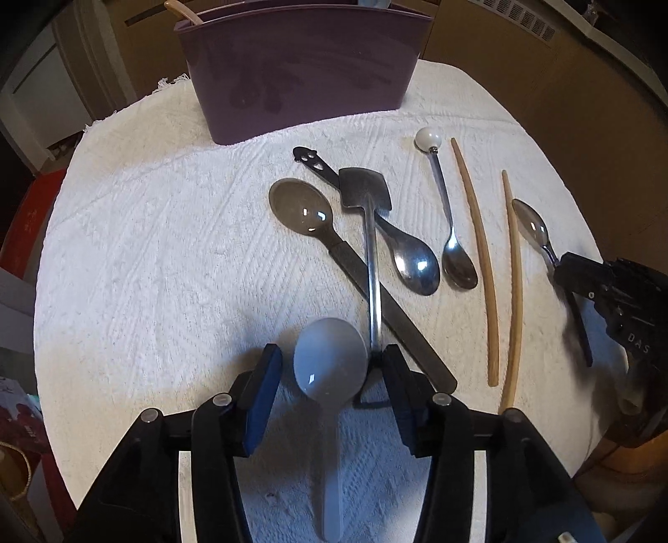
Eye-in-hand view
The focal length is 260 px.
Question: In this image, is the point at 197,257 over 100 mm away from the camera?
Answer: yes

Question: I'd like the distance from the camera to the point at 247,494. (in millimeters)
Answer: approximately 96 mm

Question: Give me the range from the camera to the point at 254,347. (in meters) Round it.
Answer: approximately 0.12 m

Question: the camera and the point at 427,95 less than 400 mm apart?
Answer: yes

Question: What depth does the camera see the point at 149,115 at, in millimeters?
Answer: approximately 182 mm

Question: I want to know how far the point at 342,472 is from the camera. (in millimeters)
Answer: approximately 106 mm

